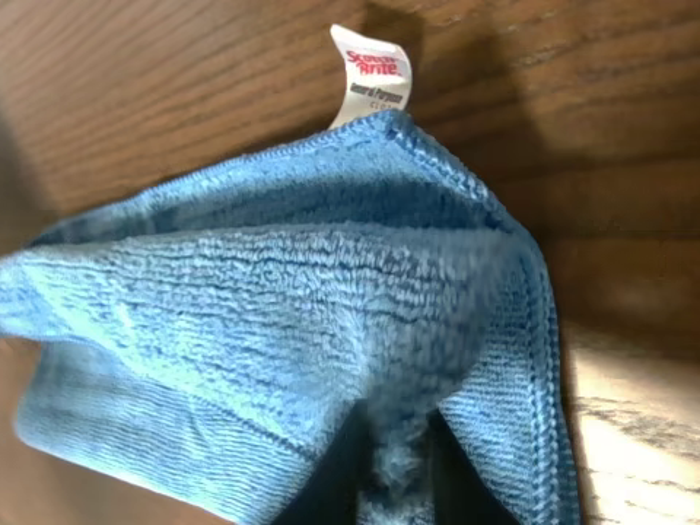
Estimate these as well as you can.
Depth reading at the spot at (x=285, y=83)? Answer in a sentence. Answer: I'd estimate 5.7 inches.
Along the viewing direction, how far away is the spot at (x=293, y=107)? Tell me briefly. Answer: Depth: 5.6 inches.
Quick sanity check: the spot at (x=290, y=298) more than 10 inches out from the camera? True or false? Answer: false
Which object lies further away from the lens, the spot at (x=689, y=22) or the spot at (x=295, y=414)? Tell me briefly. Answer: Farther: the spot at (x=295, y=414)
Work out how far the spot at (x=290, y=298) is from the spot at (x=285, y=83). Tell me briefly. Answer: Approximately 2.6 inches.
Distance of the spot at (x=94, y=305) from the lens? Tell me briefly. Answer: 7.3 inches from the camera.
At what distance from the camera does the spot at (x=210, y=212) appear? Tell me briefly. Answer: Roughly 6.8 inches.
